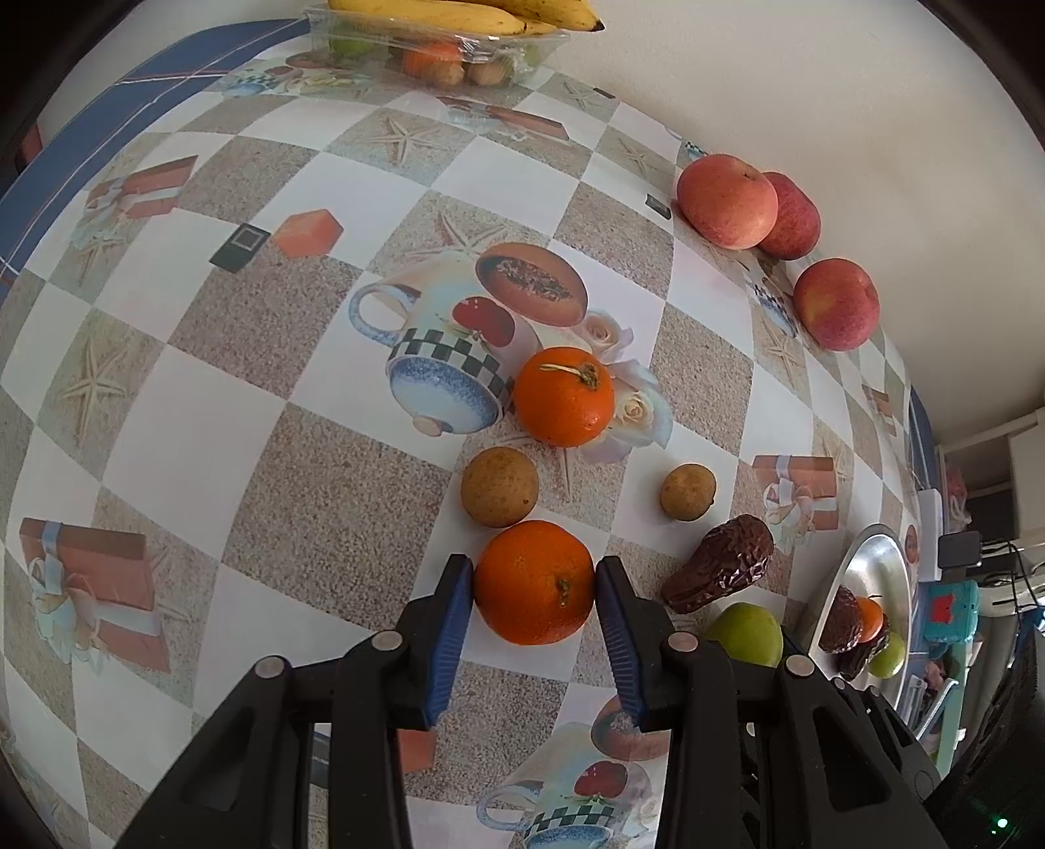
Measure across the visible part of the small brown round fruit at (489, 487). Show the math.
Real size: about 2.4 cm
Opposite edges: (461, 487), (538, 487)
Size in the image = 538 - 461 = 77 px
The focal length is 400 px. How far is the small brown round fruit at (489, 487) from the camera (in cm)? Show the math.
Depth = focal length * real size / size in the image = 400 * 2.4 / 77 = 12.5 cm
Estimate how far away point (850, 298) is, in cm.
21.1
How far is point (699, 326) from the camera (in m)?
0.194
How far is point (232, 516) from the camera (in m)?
0.106
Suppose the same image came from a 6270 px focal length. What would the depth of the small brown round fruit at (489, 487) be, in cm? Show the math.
Depth = focal length * real size / size in the image = 6270 * 2.4 / 77 = 195.4 cm
